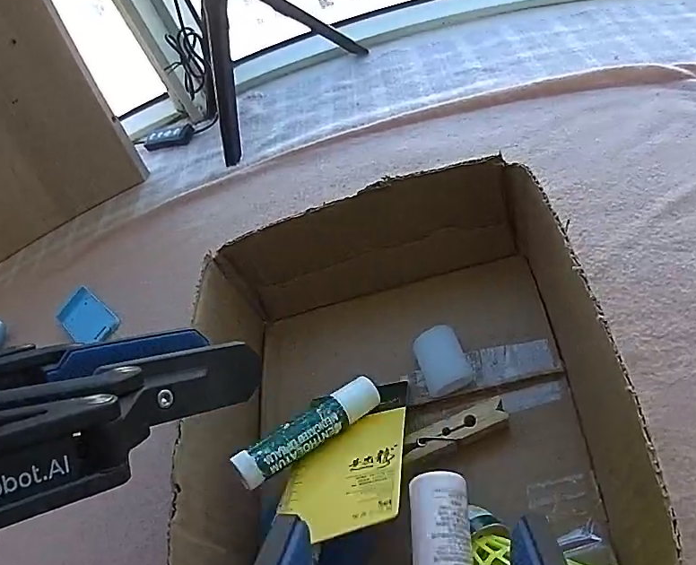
Looking at the yellow card at [357, 482] and the white bottle at [442, 563], the one further back is the yellow card.
From the lens, the green glitter tube at [308, 433] is about 227 millimetres away.
Relative to the camera, the small white block at [442, 361] sits at a depth of 245 millimetres.
Measured point to point, the small white block at [442, 361] and the white bottle at [442, 563] are 105 millimetres apart.
When the open cardboard box at [370, 195] and the spot at [556, 122] are compared by camera distance, the farther is the spot at [556, 122].
Measured in 3D, the distance from the wooden clothespin at [460, 433] to the green glitter tube at [308, 433] is 65 millimetres.
The open cardboard box at [370, 195] lies at a distance from the yellow card at [357, 482] of about 137 millimetres.
